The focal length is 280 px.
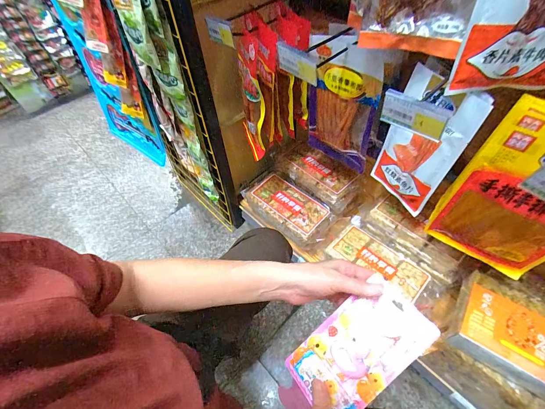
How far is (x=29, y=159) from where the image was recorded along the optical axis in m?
1.519

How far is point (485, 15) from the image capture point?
331 mm

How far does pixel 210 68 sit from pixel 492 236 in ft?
2.211

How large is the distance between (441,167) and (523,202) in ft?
0.412

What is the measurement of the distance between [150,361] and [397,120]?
1.367 feet

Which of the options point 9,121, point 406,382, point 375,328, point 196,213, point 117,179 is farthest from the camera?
point 9,121

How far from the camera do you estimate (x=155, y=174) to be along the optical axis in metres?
1.319

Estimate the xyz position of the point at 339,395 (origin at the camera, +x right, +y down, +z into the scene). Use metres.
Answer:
(0.080, 0.228, 0.332)

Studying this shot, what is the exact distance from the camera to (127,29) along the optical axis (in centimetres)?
50.6

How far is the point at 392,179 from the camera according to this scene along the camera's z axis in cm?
61.6

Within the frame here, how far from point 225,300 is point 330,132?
47.2 cm

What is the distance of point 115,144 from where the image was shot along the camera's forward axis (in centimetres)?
151.8

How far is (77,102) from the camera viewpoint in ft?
6.102

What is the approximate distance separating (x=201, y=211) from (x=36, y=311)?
977 millimetres

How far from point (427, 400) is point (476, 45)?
2.707ft

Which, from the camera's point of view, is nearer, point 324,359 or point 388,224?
point 324,359

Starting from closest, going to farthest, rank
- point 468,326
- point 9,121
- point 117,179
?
point 468,326 < point 117,179 < point 9,121

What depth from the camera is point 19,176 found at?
4.721 feet

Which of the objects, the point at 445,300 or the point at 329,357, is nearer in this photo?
the point at 329,357

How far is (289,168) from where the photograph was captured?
881 mm

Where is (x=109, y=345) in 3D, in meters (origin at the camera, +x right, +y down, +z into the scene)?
(-0.156, 0.135, 0.265)

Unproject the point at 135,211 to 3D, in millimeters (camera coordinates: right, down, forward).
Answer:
(-586, 29, 1190)

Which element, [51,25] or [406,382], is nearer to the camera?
[406,382]
